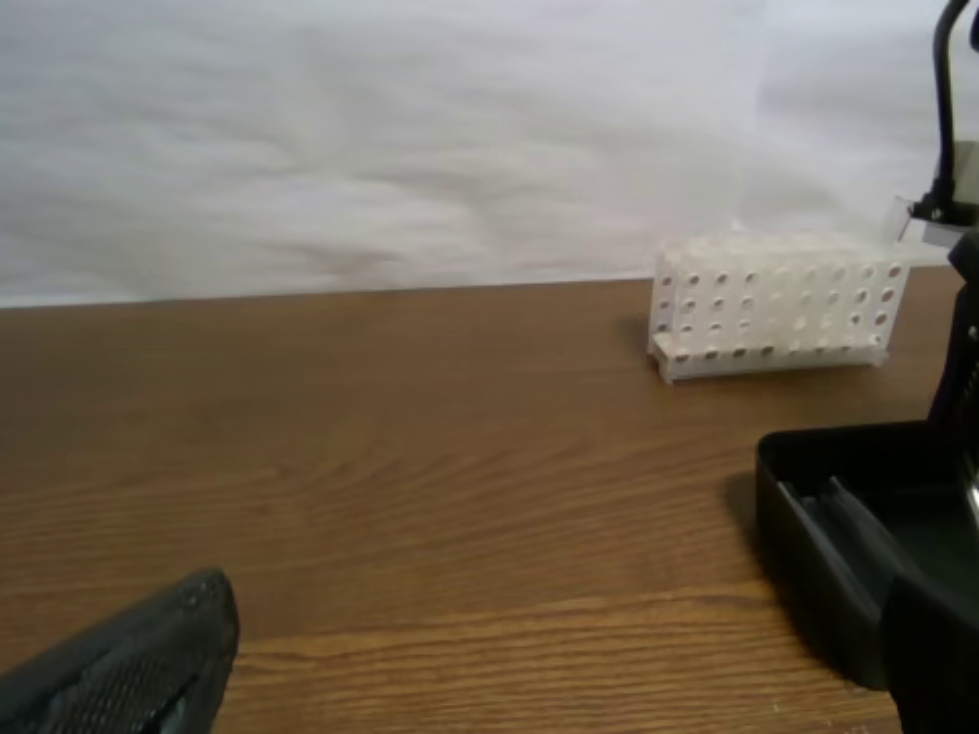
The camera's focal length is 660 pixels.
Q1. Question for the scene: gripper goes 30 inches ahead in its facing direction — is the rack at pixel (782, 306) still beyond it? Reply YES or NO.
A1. NO

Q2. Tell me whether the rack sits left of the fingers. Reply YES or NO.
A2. NO

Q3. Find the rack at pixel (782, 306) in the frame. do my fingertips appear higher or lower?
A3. lower

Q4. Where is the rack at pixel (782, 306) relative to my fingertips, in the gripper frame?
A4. 6.1 inches right, then 3.8 inches down, then 15.0 inches forward

